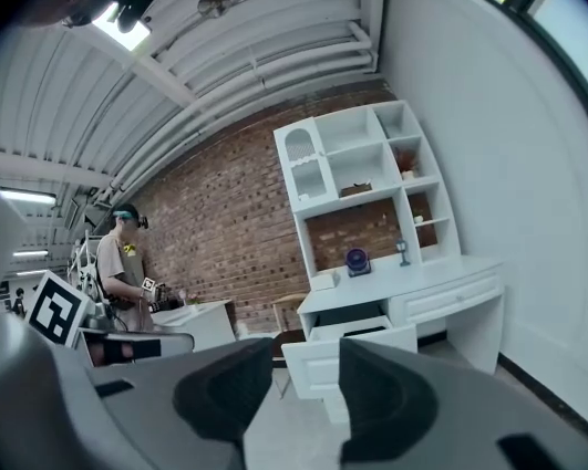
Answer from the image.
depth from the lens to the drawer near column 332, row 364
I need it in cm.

Roughly 38.7 cm.

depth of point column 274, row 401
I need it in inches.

It's 33.4 in away.

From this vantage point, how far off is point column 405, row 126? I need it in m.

Point column 405, row 126 sits about 1.047 m away.

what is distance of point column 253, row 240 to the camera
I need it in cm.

Estimated at 148.2 cm.

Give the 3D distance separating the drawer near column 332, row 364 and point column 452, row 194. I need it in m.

Best guess: 1.185 m.

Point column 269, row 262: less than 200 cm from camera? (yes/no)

Yes.

